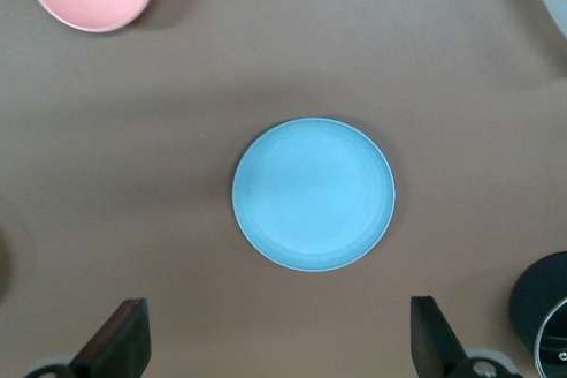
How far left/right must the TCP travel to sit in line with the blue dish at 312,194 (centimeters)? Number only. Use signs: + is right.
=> +1.6
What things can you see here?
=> A light-blue plate, part of a pink dish, a pale-blue edge, a dark cylindrical object and two gripper fingers.
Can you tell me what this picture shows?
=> A robot gripper's view looking down at a plain greyish-brown surface with a few round, colourful items and a dark cylindrical object on it.
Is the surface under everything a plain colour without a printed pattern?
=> Yes, it's a plain greyish-brown.
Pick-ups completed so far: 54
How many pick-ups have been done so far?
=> 54 pick-ups
